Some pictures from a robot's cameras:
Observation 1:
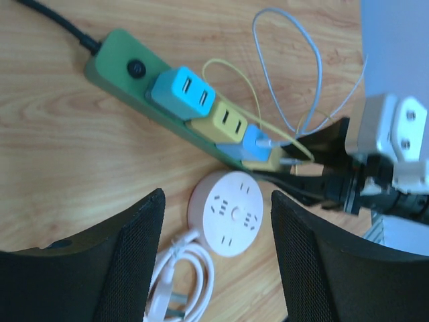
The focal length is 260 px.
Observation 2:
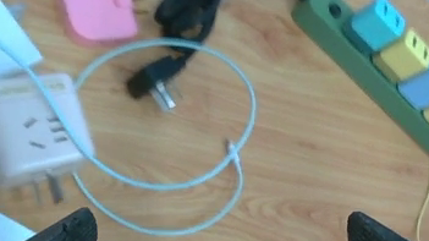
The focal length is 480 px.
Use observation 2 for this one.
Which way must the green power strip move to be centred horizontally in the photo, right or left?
left
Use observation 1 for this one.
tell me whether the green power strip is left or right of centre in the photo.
left
